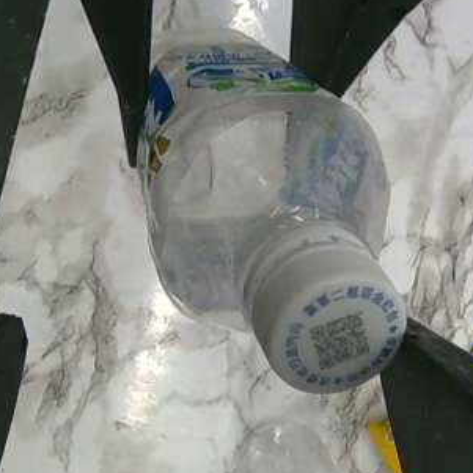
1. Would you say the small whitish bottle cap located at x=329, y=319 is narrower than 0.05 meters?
yes
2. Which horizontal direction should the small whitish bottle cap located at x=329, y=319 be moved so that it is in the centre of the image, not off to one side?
left
